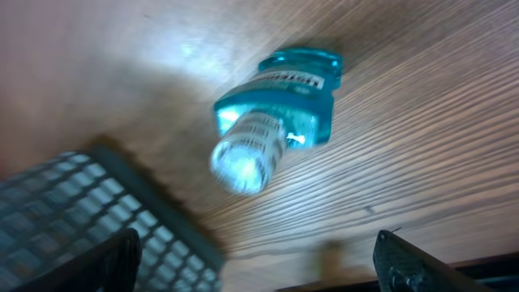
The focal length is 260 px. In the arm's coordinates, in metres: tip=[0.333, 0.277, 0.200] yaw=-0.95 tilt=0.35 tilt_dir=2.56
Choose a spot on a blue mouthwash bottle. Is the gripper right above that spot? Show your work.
Blue mouthwash bottle: pixel (274, 112)
Where the gripper would land: (297, 144)
Error right in the image ~ -0.014 m
Error up in the image ~ 0.018 m
Image right, in the arm's axes = (cos(yaw), sin(yaw)) = (cos(-0.95), sin(-0.95)) = (0.582, -0.813)
Image up, in the arm's axes = (-sin(yaw), cos(yaw)) = (0.813, 0.582)
Move = error right * image right + error up * image up = -0.014 * (0.582, -0.813) + 0.018 * (0.813, 0.582) = (0.006, 0.022) m
Goal = tip + move = (0.333, 0.277) + (0.006, 0.022) = (0.339, 0.299) m
Distance to move = sqrt(0.006**2 + 0.022**2) = 0.023 m
Lined up (within 0.02 m)? 0.023 >= 0.02, so no
